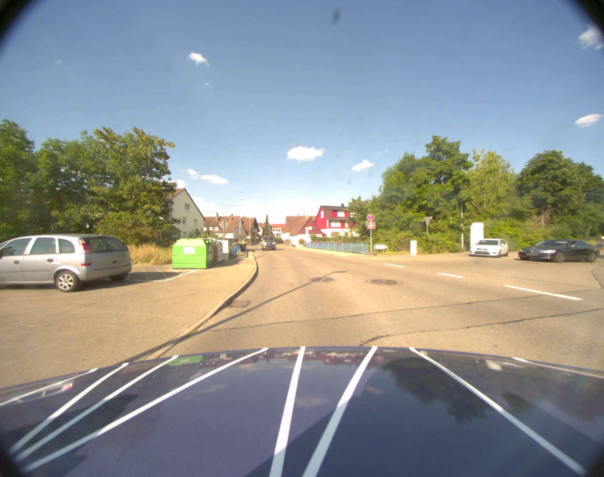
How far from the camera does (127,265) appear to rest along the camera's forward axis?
7.04 m

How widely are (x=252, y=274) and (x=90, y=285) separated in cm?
521

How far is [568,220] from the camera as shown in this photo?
4924 cm

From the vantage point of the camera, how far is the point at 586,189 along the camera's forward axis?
47345 mm

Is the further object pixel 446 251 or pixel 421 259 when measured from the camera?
pixel 446 251

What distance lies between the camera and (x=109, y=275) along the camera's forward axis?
6302 millimetres

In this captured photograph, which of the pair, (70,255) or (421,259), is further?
(421,259)

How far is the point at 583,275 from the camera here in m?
8.83

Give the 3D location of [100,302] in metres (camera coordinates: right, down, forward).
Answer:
(-5.25, 1.59, 5.48)

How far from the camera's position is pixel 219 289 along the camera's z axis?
675cm

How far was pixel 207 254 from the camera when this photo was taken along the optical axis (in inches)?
411

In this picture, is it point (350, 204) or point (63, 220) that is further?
point (350, 204)

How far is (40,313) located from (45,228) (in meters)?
19.6

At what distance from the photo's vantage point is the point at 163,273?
31.4 feet

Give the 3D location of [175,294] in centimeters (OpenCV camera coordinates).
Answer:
(-375, 157, 625)

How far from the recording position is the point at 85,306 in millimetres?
5128

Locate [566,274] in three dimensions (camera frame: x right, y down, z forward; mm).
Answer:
(11322, 1433, 9107)

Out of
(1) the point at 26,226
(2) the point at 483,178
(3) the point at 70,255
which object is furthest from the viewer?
(2) the point at 483,178

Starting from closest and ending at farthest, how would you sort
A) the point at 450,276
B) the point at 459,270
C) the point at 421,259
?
the point at 450,276, the point at 459,270, the point at 421,259

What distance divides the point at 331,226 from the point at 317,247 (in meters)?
22.9

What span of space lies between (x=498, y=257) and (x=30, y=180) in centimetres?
3700

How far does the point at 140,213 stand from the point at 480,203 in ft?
138

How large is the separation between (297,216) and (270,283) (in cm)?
6664
